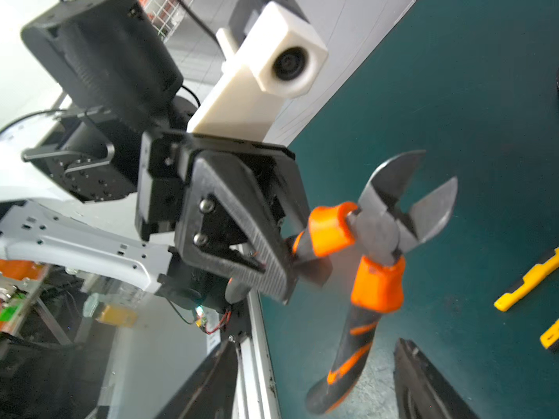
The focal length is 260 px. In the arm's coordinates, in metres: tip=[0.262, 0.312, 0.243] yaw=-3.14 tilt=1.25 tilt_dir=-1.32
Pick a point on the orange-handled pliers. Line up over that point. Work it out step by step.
Orange-handled pliers: at (376, 283)
Going straight down, the gripper lands at: (461, 414)
Offset right in the picture ≈ 0.023 m, ignoring height (the point only appears left of the landing spot because of the viewpoint)
Offset up in the picture ≈ 0.028 m
Picture right, in the arm's axes = (cos(yaw), sin(yaw)) = (cos(-3.14), sin(-3.14)) = (-1.000, -0.002)
Picture up, in the arm's axes = (-sin(yaw), cos(yaw)) = (0.002, -1.000)
Move = offset right · picture right + offset up · picture up = 0.023 · (-1.000, -0.002) + 0.028 · (0.002, -1.000) = (-0.023, -0.028) m
Target = tip + move = (0.262, 0.312) + (-0.023, -0.028) = (0.239, 0.284) m
Distance to move = √((-0.023)² + (-0.028)²) = 0.036 m
Lined up to begin with (within 0.02 m)? 0.036 ≥ 0.02, so no
